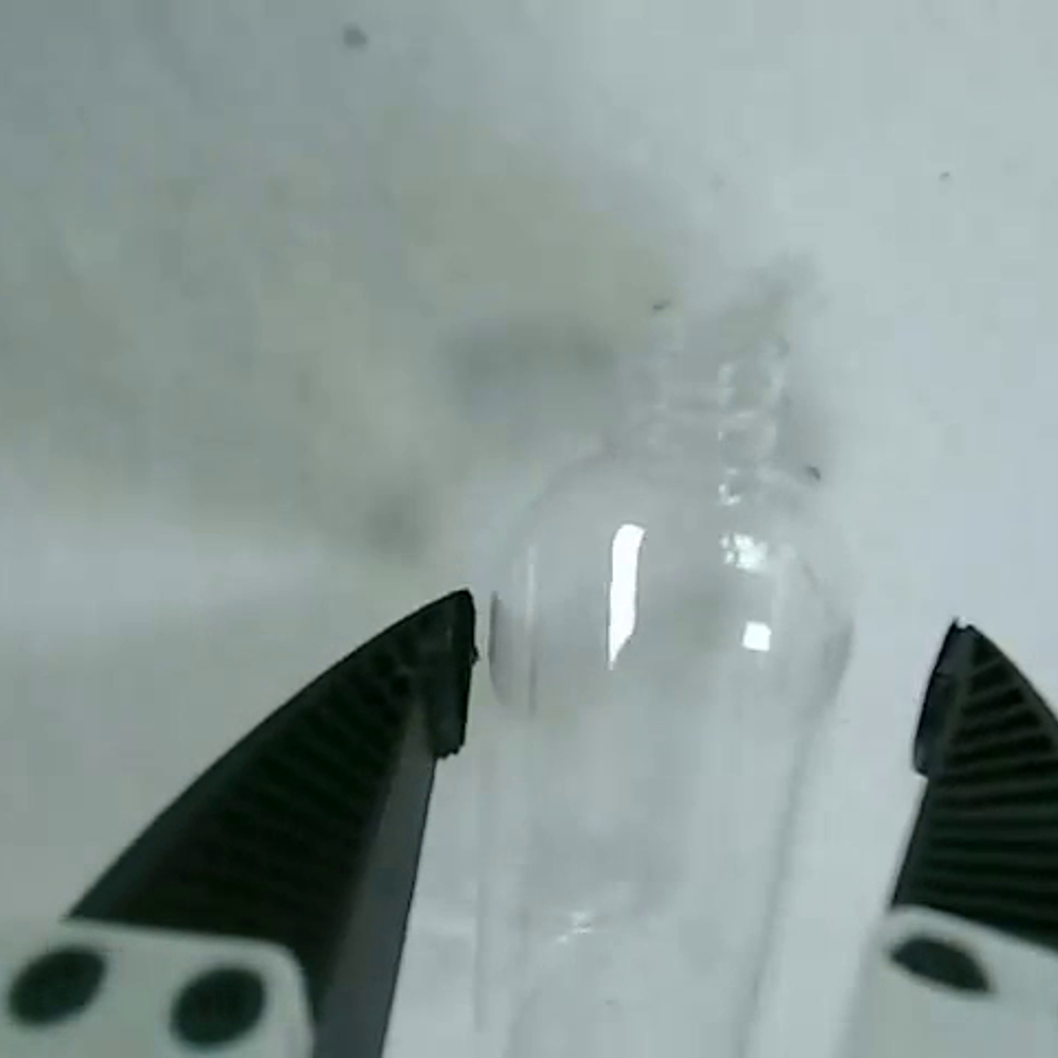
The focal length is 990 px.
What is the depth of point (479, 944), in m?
0.16
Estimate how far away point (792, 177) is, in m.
0.12
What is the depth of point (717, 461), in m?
0.13
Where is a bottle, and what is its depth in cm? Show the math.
Position in the image: (671, 616)
Edge pixels: (492, 669), (836, 684)
Apparent size = √((836 - 492)² + (684 - 669)²) = 344 px
Real size ≈ 5.3 cm
Distance from the camera = focal length × real size / apparent size = 990 × 5.3 / 344 = 15.3 cm
